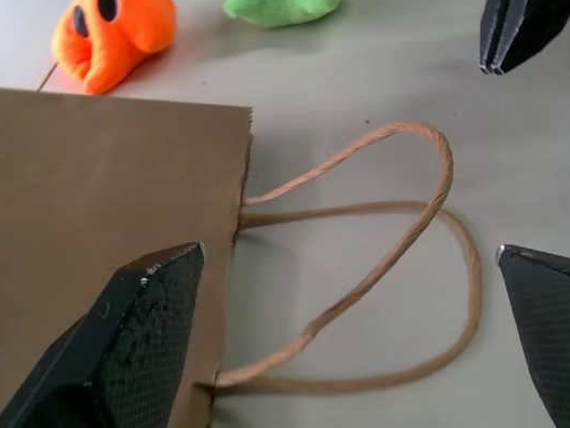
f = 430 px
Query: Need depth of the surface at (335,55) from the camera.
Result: 26.7 cm, roughly.
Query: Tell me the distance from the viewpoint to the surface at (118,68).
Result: Looks like 28.1 cm.
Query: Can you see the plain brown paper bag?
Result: Yes.
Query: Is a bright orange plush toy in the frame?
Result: Yes.
